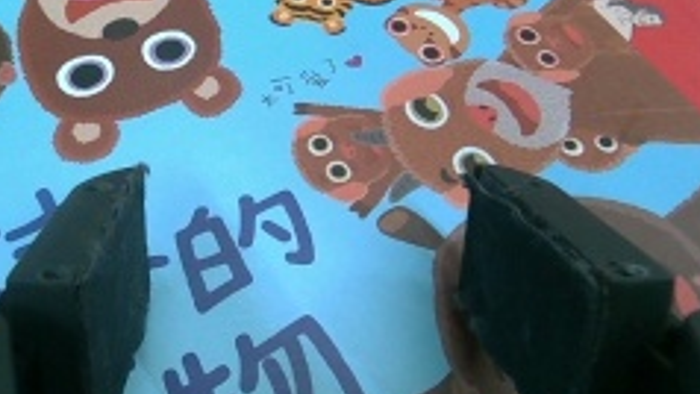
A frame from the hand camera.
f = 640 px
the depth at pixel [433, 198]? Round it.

0.12 m

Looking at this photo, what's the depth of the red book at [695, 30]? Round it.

0.16 m

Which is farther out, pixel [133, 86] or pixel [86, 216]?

pixel [133, 86]

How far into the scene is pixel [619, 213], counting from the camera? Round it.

0.12 m

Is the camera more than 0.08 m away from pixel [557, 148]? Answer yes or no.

yes

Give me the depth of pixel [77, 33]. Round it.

0.13 m

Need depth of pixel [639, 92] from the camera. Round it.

0.14 m

